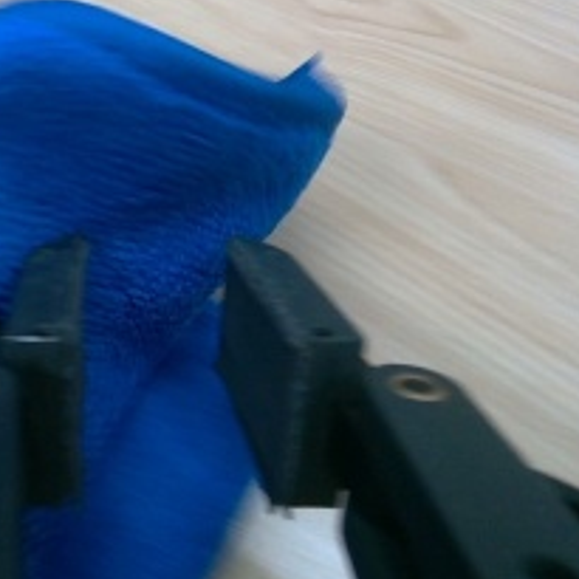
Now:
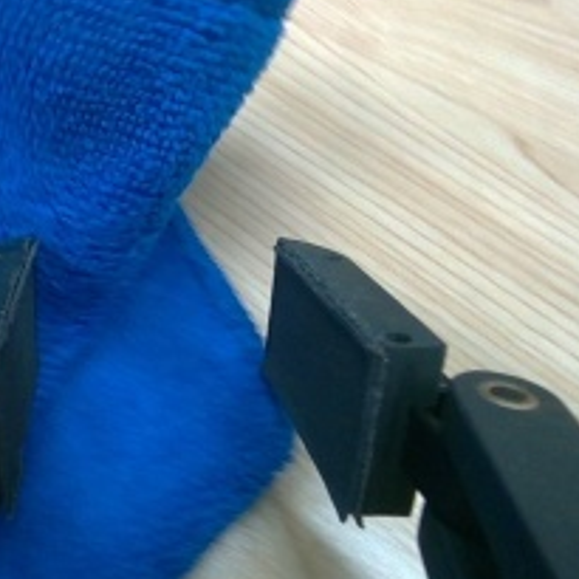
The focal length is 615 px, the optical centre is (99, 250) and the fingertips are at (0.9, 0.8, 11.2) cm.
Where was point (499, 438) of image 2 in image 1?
[410, 429]
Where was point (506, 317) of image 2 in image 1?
[434, 330]
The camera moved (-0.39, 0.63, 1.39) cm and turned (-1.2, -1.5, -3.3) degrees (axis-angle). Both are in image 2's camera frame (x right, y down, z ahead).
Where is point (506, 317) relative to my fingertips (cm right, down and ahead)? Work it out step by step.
Same point in image 1: (434, 330)
Lens distortion: small
With the camera's turn undone = (434, 330) rotated by (1.2, 1.5, 3.3) degrees = (449, 338)
Parallax in x = 449 - 506 = -57 px
Pixels from centre = 449 - 99 = 350 px
Depth = (focal length · move right - pixels from centre · move ahead) / parallax = (615 · (-0.39) - 350 · 1.39) / (-57) = (-239.85 - 486.5) / (-57) = -726.35 / (-57) = 12.7 cm
Right of the camera = (x - centre x) · depth / focal length = (506 - 99) · 12.7 / 615 = 8.4 cm
Down from the camera = (y - centre y) · depth / focal length = (317 - 250) · 12.7 / 615 = 1.4 cm
Offset = (right, down, depth) - fingertips = (8.4, 1.4, 12.7) - (0.9, 0.8, 11.2) = (7.5, 0.6, 1.5) cm
Is that point where the fingertips would close? no
